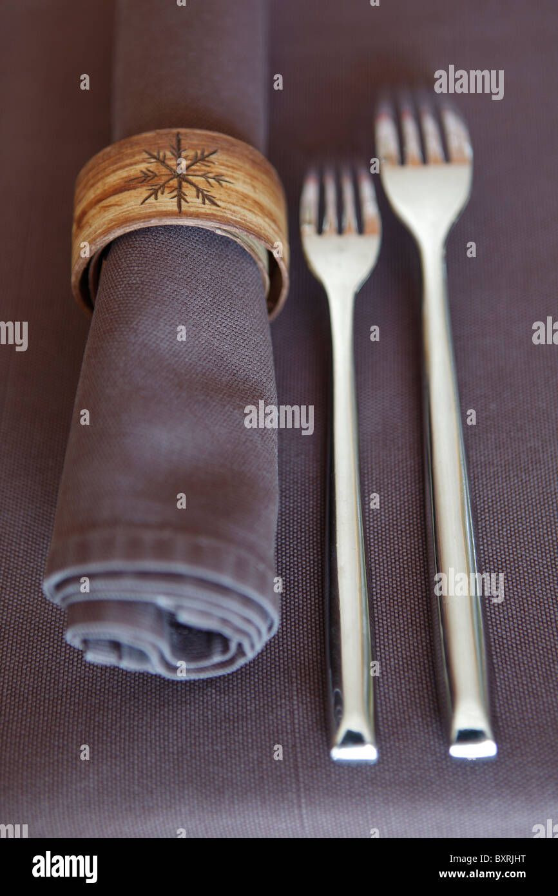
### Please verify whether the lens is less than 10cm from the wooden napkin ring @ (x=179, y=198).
No.

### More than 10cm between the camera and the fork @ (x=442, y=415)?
Yes.

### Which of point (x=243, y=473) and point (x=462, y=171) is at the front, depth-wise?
Point (x=243, y=473).

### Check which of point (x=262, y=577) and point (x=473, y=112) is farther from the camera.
Point (x=473, y=112).

